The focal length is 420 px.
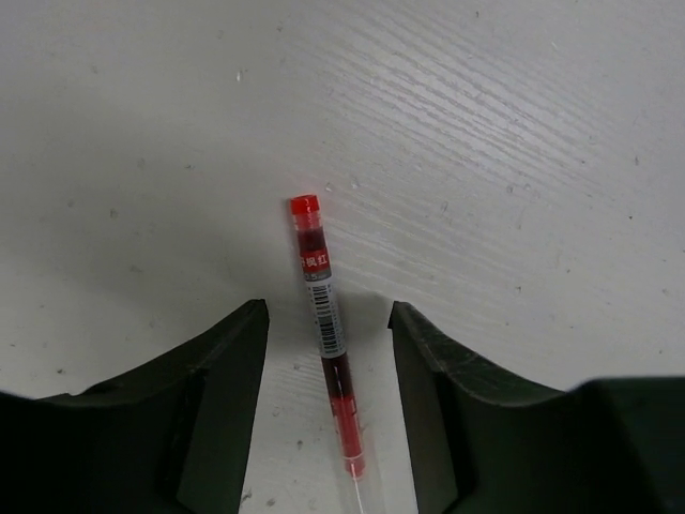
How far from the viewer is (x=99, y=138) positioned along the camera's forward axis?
0.131 m

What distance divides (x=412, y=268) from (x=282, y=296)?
49 mm

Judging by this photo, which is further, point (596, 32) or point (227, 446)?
point (596, 32)

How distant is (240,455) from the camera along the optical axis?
0.359 feet

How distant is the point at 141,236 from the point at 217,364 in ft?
0.232

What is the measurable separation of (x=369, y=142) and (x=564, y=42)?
0.073m

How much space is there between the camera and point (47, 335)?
145 millimetres

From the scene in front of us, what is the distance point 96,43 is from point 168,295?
8.1 cm

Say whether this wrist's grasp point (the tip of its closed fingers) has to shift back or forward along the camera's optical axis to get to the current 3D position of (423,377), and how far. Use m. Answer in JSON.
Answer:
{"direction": "back", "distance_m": 0.062}

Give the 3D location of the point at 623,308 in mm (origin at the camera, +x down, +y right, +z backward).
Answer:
(19, 113, -168)

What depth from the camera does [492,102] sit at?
141mm

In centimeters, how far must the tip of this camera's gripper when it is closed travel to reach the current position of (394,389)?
4.5

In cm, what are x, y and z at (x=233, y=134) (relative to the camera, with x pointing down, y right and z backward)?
(-4.2, -3.6, -13.5)

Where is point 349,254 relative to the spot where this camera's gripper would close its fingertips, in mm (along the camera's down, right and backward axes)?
(-19, 7, 0)

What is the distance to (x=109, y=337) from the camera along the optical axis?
148 millimetres

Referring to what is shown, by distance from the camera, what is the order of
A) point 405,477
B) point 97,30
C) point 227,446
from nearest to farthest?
point 227,446
point 97,30
point 405,477

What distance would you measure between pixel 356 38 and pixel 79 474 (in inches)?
5.17

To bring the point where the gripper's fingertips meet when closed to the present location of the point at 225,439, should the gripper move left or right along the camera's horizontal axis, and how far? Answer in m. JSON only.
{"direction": "left", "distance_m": 0.022}

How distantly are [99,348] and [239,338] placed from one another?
2.90 inches

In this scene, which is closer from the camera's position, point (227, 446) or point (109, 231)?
point (227, 446)

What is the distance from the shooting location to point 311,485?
0.174 meters

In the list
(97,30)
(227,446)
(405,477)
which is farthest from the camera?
(405,477)

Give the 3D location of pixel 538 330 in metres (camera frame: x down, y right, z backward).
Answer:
(0.027, 0.077, -0.167)

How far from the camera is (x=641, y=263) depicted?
16.4 cm

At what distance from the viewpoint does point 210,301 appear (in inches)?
5.85

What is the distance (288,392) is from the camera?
0.161 meters

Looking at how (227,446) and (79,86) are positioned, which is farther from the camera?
(79,86)
